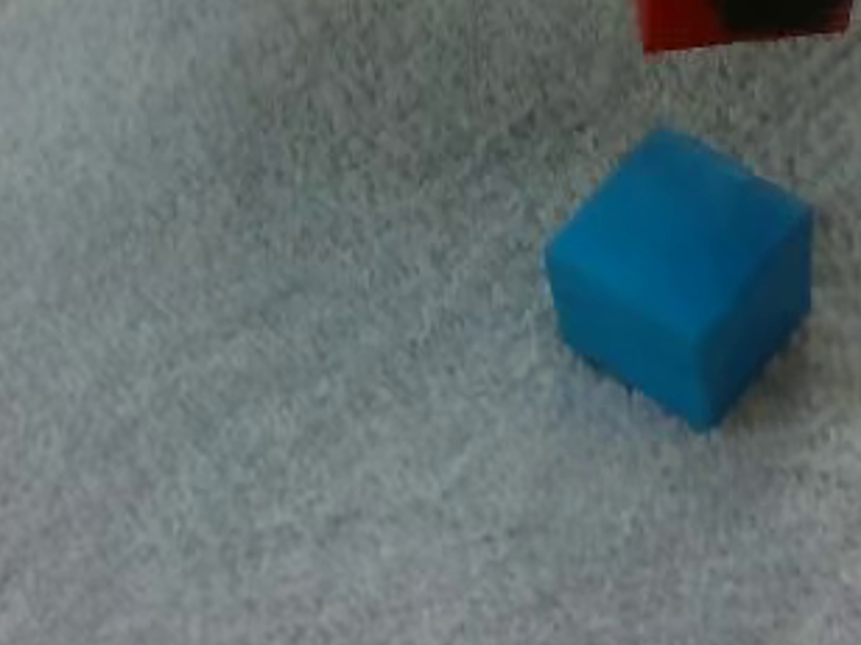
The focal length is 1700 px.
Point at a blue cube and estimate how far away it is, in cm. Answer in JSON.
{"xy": [677, 275], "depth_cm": 35.0}
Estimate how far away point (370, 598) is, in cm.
37.0
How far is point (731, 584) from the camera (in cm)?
36.1
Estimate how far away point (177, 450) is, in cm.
39.2
